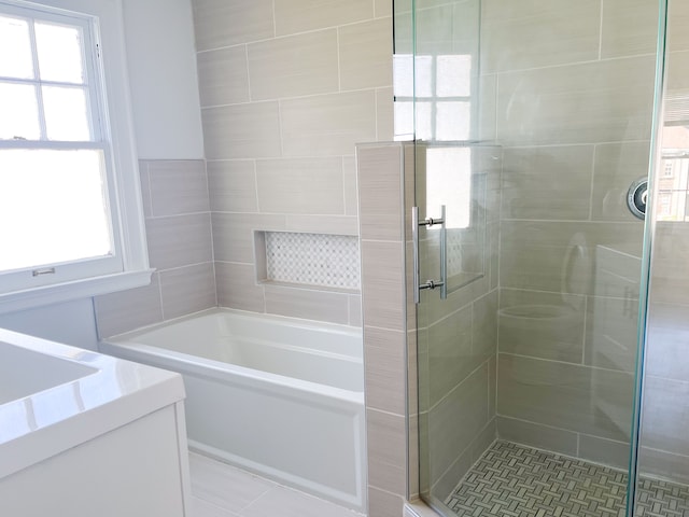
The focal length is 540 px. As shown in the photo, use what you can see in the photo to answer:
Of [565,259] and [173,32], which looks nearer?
[565,259]

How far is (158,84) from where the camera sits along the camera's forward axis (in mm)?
3025

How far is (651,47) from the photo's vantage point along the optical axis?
1858 mm

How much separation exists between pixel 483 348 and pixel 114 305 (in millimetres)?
1931

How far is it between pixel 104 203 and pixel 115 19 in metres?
0.94

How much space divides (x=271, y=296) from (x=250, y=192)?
62 cm

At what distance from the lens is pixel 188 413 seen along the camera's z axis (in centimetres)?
262

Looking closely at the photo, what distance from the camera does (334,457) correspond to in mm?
2166

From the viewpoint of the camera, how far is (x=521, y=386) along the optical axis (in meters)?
2.28

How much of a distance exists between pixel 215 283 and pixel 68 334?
37.4 inches

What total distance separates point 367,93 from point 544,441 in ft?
5.75

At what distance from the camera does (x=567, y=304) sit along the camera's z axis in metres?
2.18

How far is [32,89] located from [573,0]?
237cm

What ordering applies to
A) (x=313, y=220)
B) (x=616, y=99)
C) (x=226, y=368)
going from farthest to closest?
(x=313, y=220) > (x=226, y=368) > (x=616, y=99)

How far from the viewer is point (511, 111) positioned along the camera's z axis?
2.18 m

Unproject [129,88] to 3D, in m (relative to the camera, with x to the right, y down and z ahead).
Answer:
(-1.13, -0.89, 2.86)

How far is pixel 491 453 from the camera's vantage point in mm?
2203

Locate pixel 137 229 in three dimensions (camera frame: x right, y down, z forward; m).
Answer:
(-1.12, -0.15, 2.95)

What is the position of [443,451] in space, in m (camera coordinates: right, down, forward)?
(0.37, 0.72, 2.01)

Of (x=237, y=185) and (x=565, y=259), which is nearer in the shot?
(x=565, y=259)

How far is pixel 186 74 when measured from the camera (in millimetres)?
3170

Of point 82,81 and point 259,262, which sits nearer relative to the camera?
point 82,81

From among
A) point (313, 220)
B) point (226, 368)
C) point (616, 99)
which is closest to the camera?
point (616, 99)
